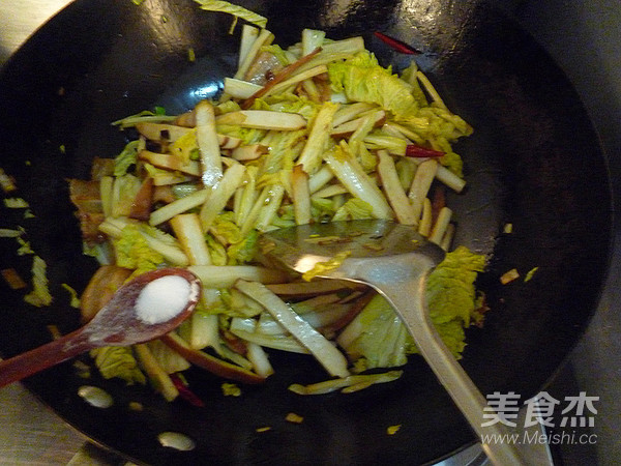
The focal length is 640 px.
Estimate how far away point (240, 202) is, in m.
0.365
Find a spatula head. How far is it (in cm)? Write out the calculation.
Position in the image: (346, 242)
Edges: (261, 244), (439, 246)
Span in the image = sqrt((439 - 261)**2 + (246 - 244)**2) = 178 px
Actual span ~ 9.1 cm
Distance = focal length * actual span / span in the image = 640 * 9.1 / 178 = 32.7 cm
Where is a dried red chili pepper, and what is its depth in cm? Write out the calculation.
Position in the image: (396, 44)
Edges: (374, 32), (417, 54)
Span in the image = sqrt((417 - 374)**2 + (54 - 32)**2) = 48 px
Actual span ~ 3.0 cm
Distance = focal length * actual span / span in the image = 640 * 3.0 / 48 = 40.0 cm
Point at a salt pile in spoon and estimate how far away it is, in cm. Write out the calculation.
Position in the image: (163, 299)
Edges: (137, 316), (188, 282)
Span in the image = sqrt((188 - 137)**2 + (316 - 282)**2) = 61 px
Actual span ~ 2.8 cm
Distance = focal length * actual span / span in the image = 640 * 2.8 / 61 = 29.4 cm
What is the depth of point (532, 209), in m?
0.349
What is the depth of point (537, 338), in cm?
31.1
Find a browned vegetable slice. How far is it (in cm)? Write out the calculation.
Position in the image: (210, 361)
Edges: (161, 339), (262, 382)
Span in the image = sqrt((262 - 161)**2 + (382 - 339)**2) = 110 px
Actual span ~ 5.5 cm
Distance = focal length * actual span / span in the image = 640 * 5.5 / 110 = 32.0 cm
